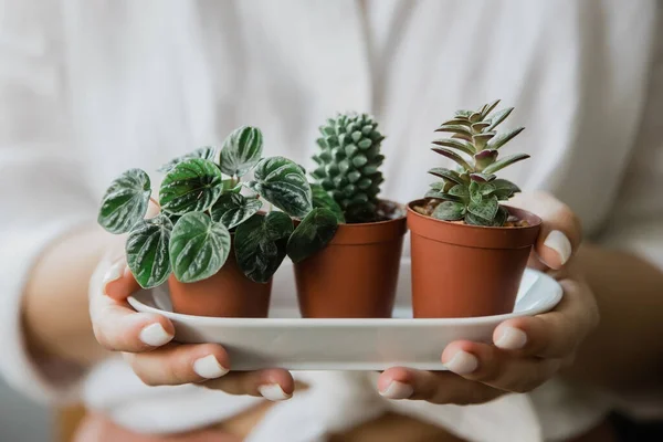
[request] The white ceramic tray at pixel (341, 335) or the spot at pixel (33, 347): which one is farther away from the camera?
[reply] the spot at pixel (33, 347)
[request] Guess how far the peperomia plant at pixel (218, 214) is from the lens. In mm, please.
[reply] 443 mm
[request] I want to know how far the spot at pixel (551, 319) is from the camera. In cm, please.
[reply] 45.2 cm
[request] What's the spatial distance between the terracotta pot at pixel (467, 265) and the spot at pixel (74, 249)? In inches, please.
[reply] 10.9 in
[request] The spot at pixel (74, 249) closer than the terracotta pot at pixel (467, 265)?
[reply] no
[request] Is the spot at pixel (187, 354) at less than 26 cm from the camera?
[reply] no
